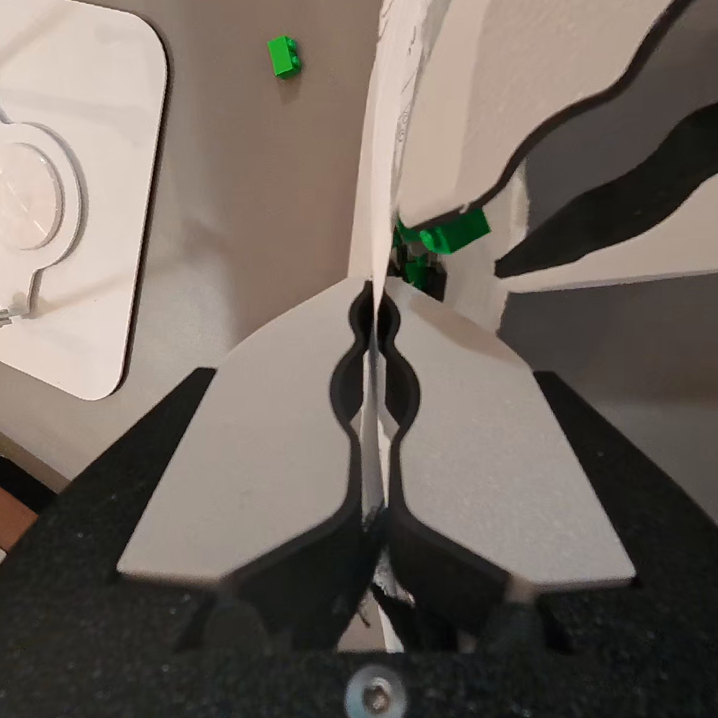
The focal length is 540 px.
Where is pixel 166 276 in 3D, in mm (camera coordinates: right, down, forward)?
(-111, -49, 312)

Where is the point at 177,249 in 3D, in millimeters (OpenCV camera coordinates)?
(-103, -64, 305)

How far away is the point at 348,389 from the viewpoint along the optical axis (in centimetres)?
10.1

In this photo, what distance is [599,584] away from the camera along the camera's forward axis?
0.065 m

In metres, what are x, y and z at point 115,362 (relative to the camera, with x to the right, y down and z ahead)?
(-0.149, 0.000, 0.336)

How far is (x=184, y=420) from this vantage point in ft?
0.284

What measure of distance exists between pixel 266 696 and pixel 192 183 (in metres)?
0.284

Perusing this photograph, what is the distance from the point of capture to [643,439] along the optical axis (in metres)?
0.243

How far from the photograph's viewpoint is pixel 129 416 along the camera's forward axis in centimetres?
34.6

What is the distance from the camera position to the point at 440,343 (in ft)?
0.336

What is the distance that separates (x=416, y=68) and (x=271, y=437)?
8.0 cm

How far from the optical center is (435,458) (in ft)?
0.262

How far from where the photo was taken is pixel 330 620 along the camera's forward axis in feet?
0.940

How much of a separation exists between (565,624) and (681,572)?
1.7 centimetres

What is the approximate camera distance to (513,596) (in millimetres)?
65
